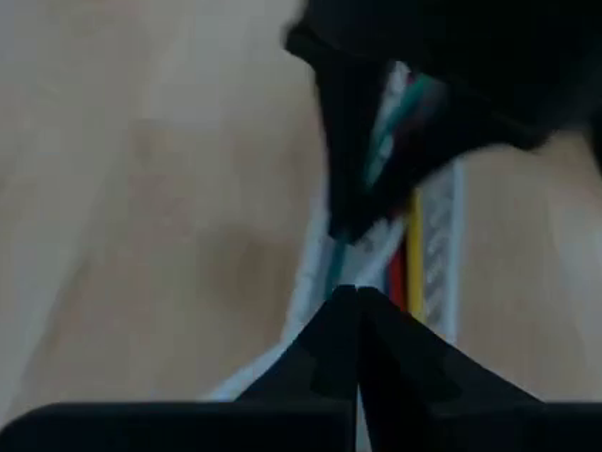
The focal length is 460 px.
Input: How far does the surface at column 550, row 212 lie from the point of view of this shot (cm)? Format: JSON
Output: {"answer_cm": 23.5}
Input: the depth at the surface at column 589, row 140 (cm)? Format: JSON
Output: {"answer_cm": 26.1}
Input: Depth of the surface at column 95, row 259 from the viewer (cm)? Format: JSON
Output: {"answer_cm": 19.9}
Input: depth of the surface at column 278, row 230
[cm] Format: JSON
Output: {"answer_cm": 21.4}
Input: how far away is the surface at column 88, row 313 from the camera in this shot
[cm] Format: JSON
Output: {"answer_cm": 18.7}
Input: What distance separates the surface at column 10, row 61 from the surface at column 230, row 344 (cm)? Format: JSON
Output: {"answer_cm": 20.0}
